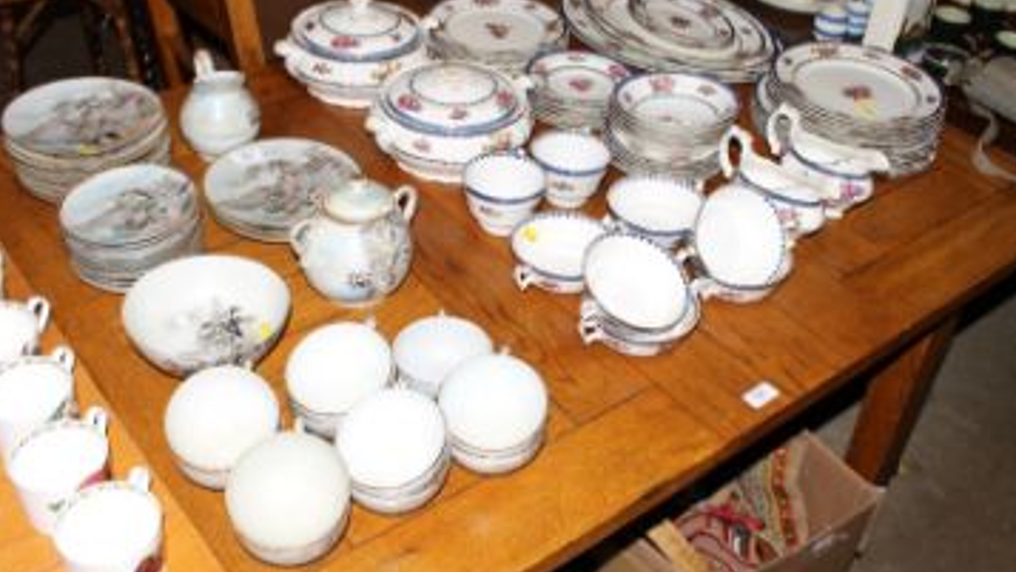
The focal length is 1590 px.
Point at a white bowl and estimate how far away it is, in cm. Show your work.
Location: (206, 311)
Endpoints: (123, 320), (288, 303)
Size in the image = sqrt((288 - 123)^2 + (320 - 303)^2) = 166 px
Physical size: about 20.6 cm
Distance = focal length * physical size / size in the image = 1590 * 20.6 / 166 = 197.3 cm
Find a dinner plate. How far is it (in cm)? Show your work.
Location: (274, 183)
Endpoints: (212, 206), (354, 160)
Size in the image = sqrt((354 - 212)^2 + (206 - 160)^2) = 149 px
Physical size: about 20.8 cm
Distance = focal length * physical size / size in the image = 1590 * 20.8 / 149 = 222.0 cm
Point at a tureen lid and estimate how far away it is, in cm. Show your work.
Location: (357, 29)
Endpoints: (291, 29), (419, 29)
Size in the image = 419 - 291 = 128 px
Physical size: about 19.3 cm
Distance = focal length * physical size / size in the image = 1590 * 19.3 / 128 = 239.7 cm
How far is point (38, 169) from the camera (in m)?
2.151
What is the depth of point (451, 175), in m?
2.260
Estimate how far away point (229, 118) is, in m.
2.258
